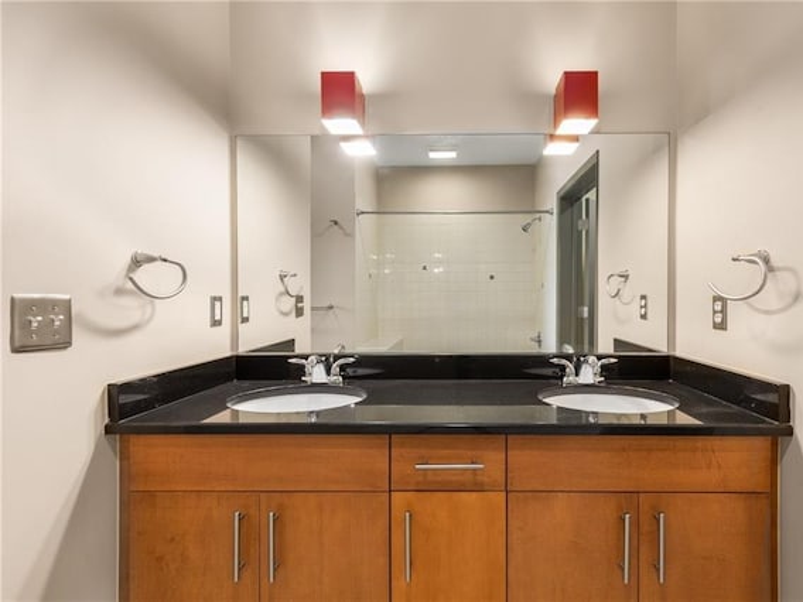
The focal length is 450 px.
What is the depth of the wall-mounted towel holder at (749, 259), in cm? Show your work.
Edge pixels: (708, 282), (767, 282)
True size ~ 15.6 cm
Apparent size = 767 - 708 = 59 px
Depth = focal length * true size / apparent size = 450 * 15.6 / 59 = 119.0 cm
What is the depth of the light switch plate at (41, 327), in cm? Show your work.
Edge pixels: (10, 323), (72, 323)
True size ~ 13.4 cm
Apparent size = 72 - 10 = 62 px
Depth = focal length * true size / apparent size = 450 * 13.4 / 62 = 97.3 cm
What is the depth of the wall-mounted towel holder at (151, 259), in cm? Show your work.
Edge pixels: (125, 275), (188, 275)
True size ~ 17.3 cm
Apparent size = 188 - 125 = 63 px
Depth = focal length * true size / apparent size = 450 * 17.3 / 63 = 123.6 cm
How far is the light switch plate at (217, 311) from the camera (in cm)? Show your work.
Edge pixels: (216, 295), (216, 327)
True size ~ 11.6 cm
Apparent size = 327 - 295 = 32 px
Depth = focal length * true size / apparent size = 450 * 11.6 / 32 = 163.1 cm
